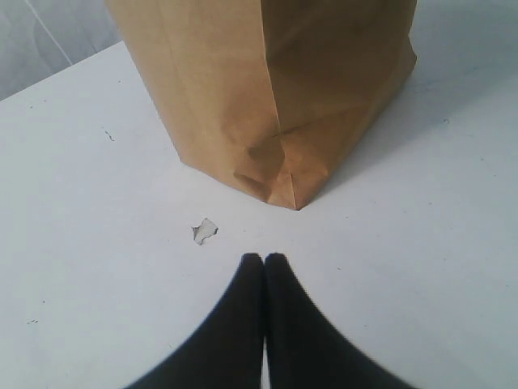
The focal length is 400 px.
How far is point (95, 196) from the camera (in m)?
0.390
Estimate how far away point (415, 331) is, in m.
0.229
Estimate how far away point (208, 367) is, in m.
0.065
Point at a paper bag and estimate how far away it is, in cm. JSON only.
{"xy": [267, 88], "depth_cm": 22.7}
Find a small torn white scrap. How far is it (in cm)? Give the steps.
Location: (207, 228)
Edge pixels: (193, 239), (213, 223)
Size in pixels = sqrt((213 - 193)^2 + (239 - 223)^2) = 26 px
Actual size: about 2.0 cm
Distance = focal length * actual size / size in pixels = 400 * 2.0 / 26 = 30.8 cm
